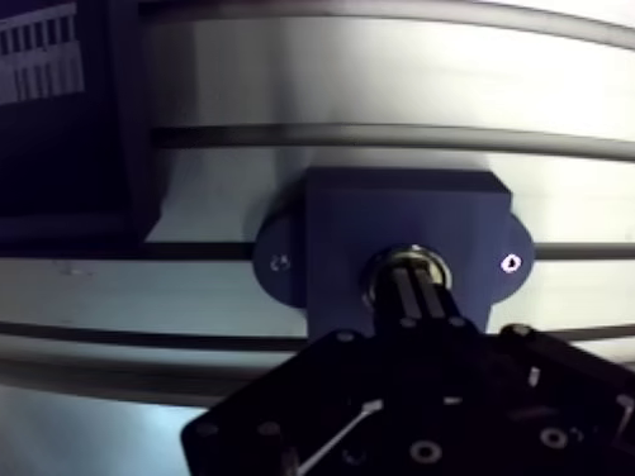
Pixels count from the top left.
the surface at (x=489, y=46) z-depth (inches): 6
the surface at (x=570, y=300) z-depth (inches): 8
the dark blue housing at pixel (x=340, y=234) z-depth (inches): 7
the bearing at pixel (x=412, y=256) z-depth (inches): 7
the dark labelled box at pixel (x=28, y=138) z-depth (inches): 7
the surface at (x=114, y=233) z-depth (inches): 7
